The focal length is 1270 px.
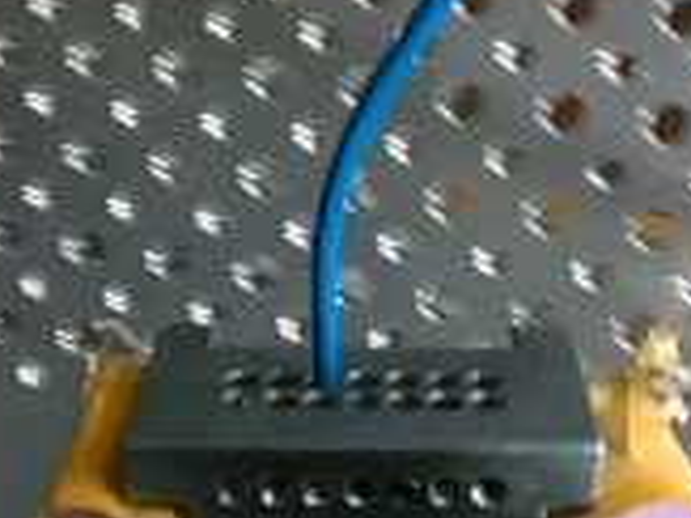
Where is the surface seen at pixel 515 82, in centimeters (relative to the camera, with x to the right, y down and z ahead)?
(3.4, -3.5, 25.4)

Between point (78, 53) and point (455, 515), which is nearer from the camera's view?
point (455, 515)

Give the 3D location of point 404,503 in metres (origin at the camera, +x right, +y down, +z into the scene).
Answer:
(0.005, 0.022, 0.113)

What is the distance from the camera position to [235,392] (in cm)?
11.9

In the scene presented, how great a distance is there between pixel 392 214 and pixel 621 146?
48mm

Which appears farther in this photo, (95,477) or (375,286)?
(375,286)

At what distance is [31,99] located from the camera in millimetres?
283

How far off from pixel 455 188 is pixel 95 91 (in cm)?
8.2

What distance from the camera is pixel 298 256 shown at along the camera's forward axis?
27.0cm

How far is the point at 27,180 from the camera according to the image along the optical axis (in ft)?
0.937

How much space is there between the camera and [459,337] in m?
0.263

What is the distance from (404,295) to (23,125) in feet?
0.307

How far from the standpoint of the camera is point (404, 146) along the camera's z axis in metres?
0.265

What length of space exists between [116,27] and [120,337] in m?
0.067

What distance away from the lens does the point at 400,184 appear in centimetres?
26.3

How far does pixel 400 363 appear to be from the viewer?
0.123 meters

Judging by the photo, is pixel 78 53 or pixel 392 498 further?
pixel 78 53

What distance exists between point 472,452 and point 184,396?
28 mm

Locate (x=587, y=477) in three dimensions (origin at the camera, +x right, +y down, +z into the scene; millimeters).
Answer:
(21, 19, 111)

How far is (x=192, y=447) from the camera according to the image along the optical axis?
0.111m

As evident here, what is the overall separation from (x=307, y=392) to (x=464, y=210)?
0.148 meters
